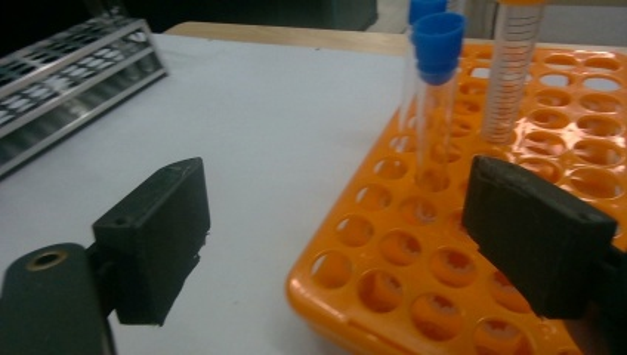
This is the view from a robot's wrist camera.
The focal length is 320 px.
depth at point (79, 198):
28.4 cm
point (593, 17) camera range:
155.4 cm
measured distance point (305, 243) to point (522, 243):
14.9 cm
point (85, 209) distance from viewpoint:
27.3 cm
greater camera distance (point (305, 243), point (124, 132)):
Point (124, 132)
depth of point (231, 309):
18.7 cm
